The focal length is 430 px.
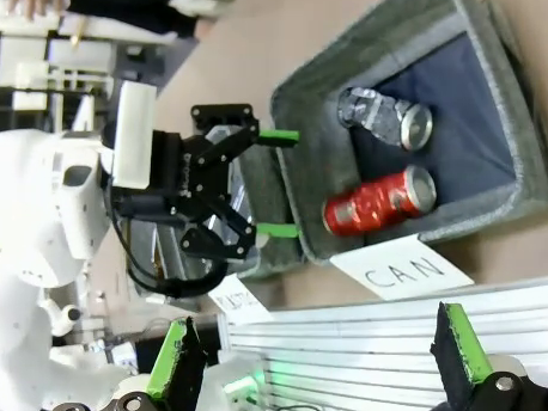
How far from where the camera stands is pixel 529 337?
0.481 meters

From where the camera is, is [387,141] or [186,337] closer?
[186,337]

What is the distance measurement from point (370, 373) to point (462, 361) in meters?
0.685

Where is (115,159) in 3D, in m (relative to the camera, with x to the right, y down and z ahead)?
(-0.112, -0.033, 0.295)

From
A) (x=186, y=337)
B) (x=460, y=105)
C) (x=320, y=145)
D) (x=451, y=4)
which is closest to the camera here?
(x=186, y=337)

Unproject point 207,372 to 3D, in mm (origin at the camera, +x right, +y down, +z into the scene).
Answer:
(-172, 418, 1043)

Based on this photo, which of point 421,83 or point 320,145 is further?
point 320,145

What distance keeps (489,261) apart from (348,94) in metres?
0.242

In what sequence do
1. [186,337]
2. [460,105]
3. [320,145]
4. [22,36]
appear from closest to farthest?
[186,337]
[460,105]
[320,145]
[22,36]

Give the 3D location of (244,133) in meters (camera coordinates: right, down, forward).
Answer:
(-0.027, -0.067, 0.401)

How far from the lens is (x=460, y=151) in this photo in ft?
1.373

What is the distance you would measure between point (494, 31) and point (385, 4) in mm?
103

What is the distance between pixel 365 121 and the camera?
1.552 ft

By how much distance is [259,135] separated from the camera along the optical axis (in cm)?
40.7

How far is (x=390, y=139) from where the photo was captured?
0.451m

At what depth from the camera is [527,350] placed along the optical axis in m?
0.482

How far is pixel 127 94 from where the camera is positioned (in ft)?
0.984

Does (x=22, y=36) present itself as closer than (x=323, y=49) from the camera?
No

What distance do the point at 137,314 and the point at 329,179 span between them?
183.0cm

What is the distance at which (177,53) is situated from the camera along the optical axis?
315.4 cm

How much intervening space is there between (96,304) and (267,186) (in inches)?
86.72

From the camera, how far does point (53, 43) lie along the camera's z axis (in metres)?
4.196

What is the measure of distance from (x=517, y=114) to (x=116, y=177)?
0.996ft
